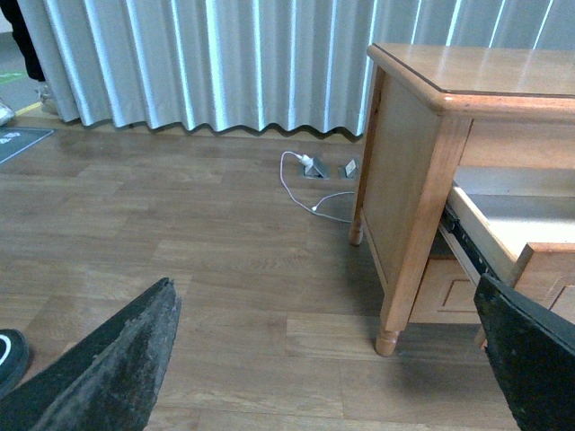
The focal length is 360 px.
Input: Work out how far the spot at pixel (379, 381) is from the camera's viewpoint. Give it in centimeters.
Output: Depth: 66.3 centimeters.
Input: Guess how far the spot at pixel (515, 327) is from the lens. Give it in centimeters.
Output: The spot at pixel (515, 327) sits about 8.1 centimeters away.
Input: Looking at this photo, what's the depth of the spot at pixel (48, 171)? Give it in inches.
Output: It's about 54.0 inches away.
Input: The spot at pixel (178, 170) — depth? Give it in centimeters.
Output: Estimated at 141.2 centimeters.
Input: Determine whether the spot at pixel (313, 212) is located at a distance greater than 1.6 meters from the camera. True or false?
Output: False.
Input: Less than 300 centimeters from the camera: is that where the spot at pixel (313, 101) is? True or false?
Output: True.
